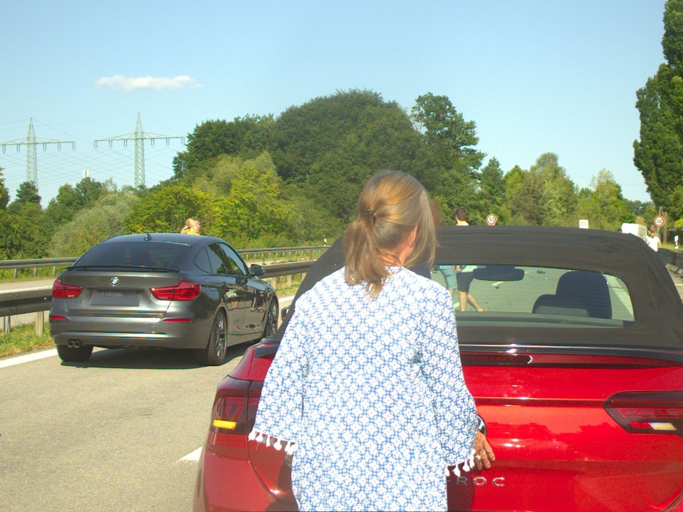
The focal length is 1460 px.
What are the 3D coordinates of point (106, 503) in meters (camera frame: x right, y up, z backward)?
(-1.31, -1.37, -8.15)

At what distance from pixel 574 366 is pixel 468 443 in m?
0.49

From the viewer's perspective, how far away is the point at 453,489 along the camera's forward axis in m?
3.85

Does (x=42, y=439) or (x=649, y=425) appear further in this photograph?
(x=42, y=439)

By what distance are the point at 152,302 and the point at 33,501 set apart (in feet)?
24.5

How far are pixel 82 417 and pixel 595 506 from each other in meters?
8.27

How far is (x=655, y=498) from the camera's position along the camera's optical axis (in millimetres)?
4006

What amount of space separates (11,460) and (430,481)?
21.2 ft

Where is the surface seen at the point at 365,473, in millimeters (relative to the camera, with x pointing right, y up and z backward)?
(58, -522, -3540)

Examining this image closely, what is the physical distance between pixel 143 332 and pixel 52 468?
20.2ft

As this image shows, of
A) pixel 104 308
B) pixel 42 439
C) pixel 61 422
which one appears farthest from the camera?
pixel 104 308

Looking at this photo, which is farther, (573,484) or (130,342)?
(130,342)

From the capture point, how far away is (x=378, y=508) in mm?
3515

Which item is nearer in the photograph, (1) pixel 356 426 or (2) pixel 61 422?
(1) pixel 356 426

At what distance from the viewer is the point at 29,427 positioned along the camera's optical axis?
11192 millimetres

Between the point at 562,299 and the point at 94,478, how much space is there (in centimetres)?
555

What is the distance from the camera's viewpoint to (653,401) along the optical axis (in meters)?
4.04

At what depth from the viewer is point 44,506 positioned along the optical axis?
8047mm

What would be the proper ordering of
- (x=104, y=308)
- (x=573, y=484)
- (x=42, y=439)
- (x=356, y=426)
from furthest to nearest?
1. (x=104, y=308)
2. (x=42, y=439)
3. (x=573, y=484)
4. (x=356, y=426)

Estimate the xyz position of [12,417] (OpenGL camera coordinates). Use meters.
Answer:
(-2.65, -1.29, -11.78)

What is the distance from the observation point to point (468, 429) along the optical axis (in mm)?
3723

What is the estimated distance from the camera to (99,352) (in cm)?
1685

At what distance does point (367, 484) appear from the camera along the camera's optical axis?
352 centimetres
